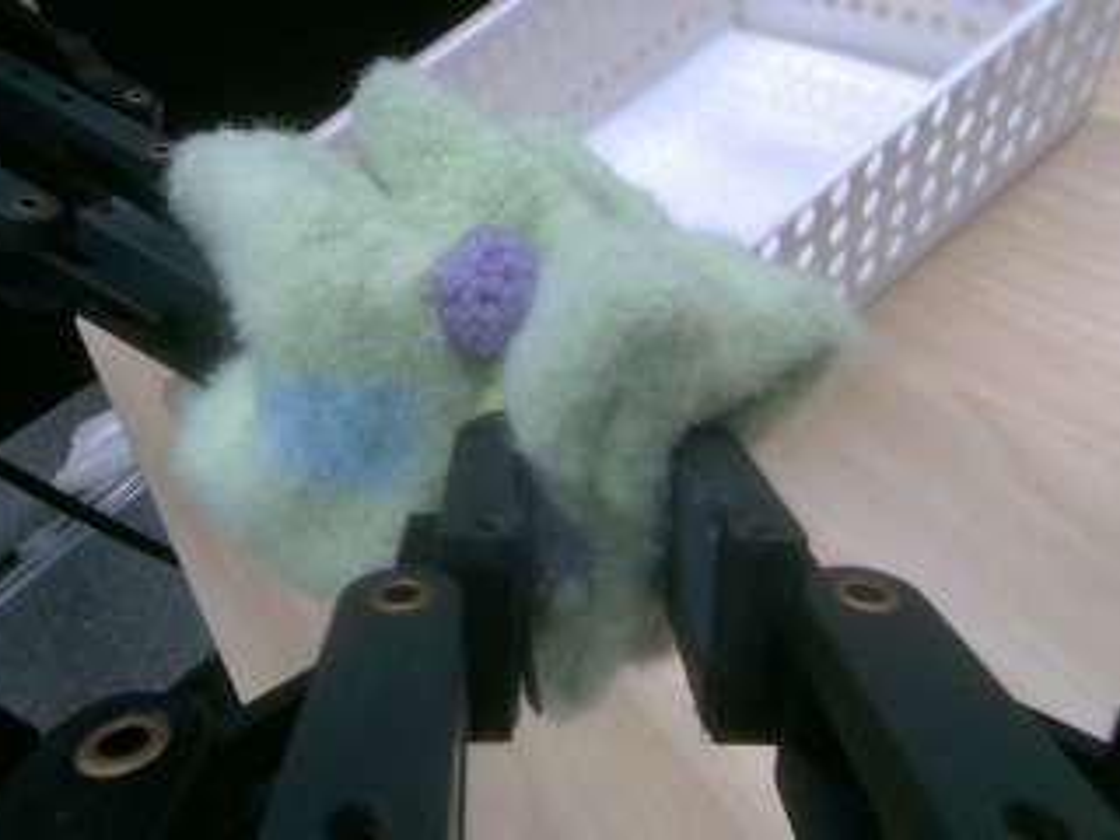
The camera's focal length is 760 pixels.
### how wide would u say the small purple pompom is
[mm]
13 millimetres

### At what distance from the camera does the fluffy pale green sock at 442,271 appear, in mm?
94 millimetres

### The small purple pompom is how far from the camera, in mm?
93 millimetres

